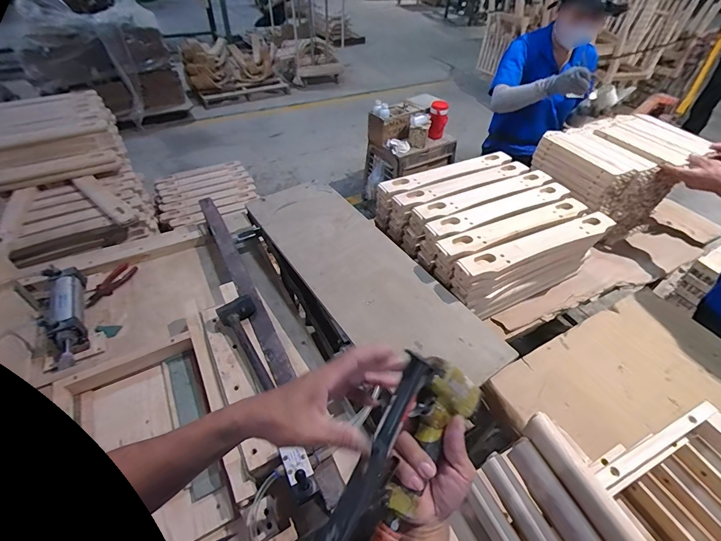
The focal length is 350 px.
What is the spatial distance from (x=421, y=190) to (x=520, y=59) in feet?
2.57

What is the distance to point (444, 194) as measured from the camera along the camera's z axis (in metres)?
1.03

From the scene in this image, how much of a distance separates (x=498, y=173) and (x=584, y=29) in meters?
0.69

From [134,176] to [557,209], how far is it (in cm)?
152.3

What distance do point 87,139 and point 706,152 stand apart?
6.773 ft

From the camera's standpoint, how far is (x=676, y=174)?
1034 millimetres

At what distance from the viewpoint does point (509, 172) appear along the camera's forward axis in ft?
3.68

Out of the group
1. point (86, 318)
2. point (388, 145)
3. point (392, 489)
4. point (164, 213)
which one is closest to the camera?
point (392, 489)

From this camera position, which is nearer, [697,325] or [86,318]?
[86,318]

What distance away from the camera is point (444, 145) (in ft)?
7.29

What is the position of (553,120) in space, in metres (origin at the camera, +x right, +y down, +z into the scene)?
(0.784, -0.610, 1.430)

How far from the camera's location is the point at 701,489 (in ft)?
1.94

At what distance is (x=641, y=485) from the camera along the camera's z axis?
25.06 inches

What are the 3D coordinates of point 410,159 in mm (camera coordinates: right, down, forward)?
(297, -661, 2102)

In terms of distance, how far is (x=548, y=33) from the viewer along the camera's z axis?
129.8cm

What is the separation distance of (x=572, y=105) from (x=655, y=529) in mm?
1415

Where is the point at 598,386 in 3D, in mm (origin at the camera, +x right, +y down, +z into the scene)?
(573, 280, 848)

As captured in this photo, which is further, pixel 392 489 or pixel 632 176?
pixel 632 176

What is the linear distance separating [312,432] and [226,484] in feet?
1.36

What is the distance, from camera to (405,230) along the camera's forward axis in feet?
3.33

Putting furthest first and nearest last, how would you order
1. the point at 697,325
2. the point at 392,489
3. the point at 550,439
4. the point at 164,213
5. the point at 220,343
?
the point at 164,213, the point at 697,325, the point at 220,343, the point at 550,439, the point at 392,489

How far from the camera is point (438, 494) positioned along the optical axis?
402 mm

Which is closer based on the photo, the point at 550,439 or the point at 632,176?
the point at 550,439
